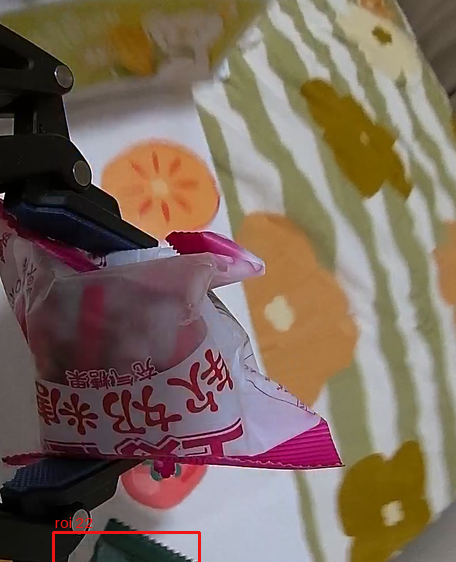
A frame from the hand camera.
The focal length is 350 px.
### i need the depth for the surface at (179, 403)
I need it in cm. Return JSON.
{"estimate_cm": 8.8}

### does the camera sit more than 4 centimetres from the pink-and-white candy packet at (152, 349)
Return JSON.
{"estimate": true}

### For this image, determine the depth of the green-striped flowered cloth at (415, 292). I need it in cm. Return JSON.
{"estimate_cm": 61.8}

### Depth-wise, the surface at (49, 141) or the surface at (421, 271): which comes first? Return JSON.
{"estimate": "surface at (49, 141)"}

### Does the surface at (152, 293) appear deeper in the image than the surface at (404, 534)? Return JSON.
{"estimate": false}

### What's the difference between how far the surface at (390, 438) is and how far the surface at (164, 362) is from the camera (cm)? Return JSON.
{"estimate_cm": 46.6}

